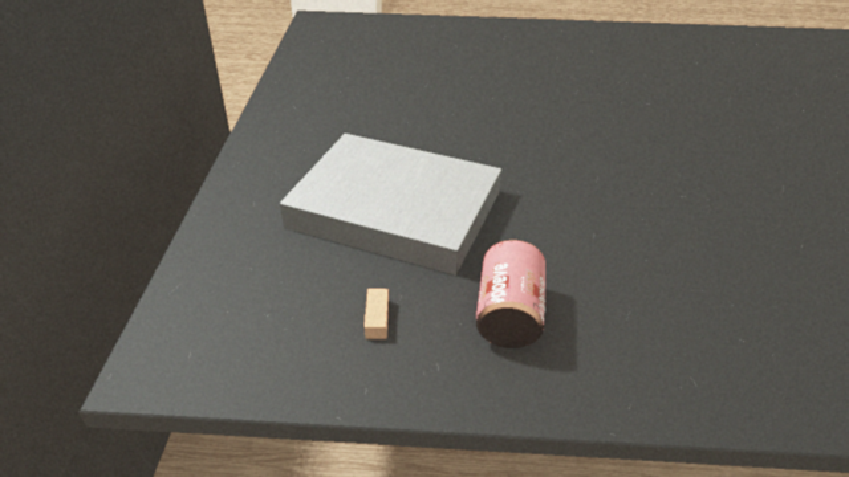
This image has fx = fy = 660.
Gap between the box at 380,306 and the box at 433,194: 7 centimeters
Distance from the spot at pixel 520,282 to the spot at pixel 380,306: 17 centimeters
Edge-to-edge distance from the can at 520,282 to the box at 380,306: 10 centimeters
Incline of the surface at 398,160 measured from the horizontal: 0°
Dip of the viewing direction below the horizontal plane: 40°
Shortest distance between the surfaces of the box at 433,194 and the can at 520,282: 3 centimeters
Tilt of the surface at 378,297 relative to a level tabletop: 0°
